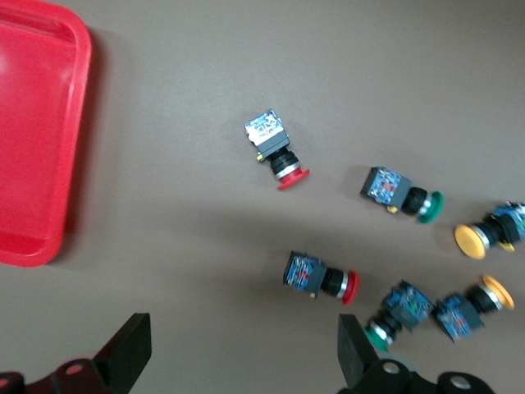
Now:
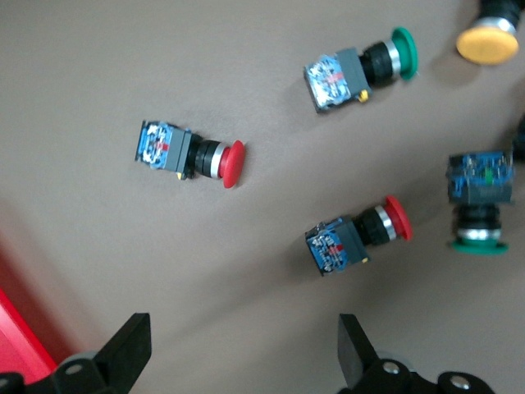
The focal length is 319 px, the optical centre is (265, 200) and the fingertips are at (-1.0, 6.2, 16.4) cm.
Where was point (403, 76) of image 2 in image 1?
[420, 218]
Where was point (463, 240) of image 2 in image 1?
[370, 329]
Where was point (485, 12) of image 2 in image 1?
[481, 225]
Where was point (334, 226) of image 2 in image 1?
[314, 262]
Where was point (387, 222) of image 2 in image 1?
[344, 285]
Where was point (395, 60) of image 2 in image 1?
[425, 207]
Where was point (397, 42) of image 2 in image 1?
[433, 199]
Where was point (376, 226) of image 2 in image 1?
[336, 283]
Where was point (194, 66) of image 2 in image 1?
[321, 103]
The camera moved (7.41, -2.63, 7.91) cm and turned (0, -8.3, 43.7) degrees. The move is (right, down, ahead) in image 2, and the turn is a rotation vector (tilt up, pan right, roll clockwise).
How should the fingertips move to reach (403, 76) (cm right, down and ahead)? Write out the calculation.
In image 1: (420, 218)
Lens distortion: small
Without the rotation = (420, 218) rotated by (0, 8.3, -43.7) degrees = (443, 80)
Disparity in x = 443 - 403 = 40 px
Pixels from centre = 443 - 265 = 178 px
Depth = (focal length * move right - pixels from centre * move ahead) / disparity = (319 * 7.41 - 178 * 7.91) / 40 = (2363.79 - 1407.98) / 40 = 955.81 / 40 = 23.9 cm
Right of the camera = (x - centre x) * depth / focal length = (403 - 265) * 23.9 / 319 = 10.3 cm
Down from the camera = (y - centre y) * depth / focal length = (76 - 200) * 23.9 / 319 = -9.3 cm
Offset = (right, down, depth) - fingertips = (10.3, -9.3, 23.9) - (-1.0, 6.2, 16.4) = (11.3, -15.5, 7.5) cm
Between the fingers? no
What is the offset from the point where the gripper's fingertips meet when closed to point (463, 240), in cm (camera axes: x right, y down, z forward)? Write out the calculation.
In image 1: (370, 329)
Lens distortion: small
Without the rotation = (370, 329) rotated by (0, 8.3, -43.7) degrees = (487, 205)
Disparity in y = 205 - 240 = -35 px
Pixels from centre = 205 - 200 = 5 px
Depth = (focal length * move down - pixels from centre * move ahead) / disparity = (319 * (-2.63) - 5 * 7.91) / (-35) = (-838.97 - 39.55) / (-35) = -878.52 / (-35) = 25.1 cm
Right of the camera ≈ 15.8 cm
Down from the camera ≈ 3.1 cm
Offset = (right, down, depth) - fingertips = (15.8, 3.1, 25.1) - (-1.0, 6.2, 16.4) = (16.8, -3.1, 8.7) cm
Between the fingers? no
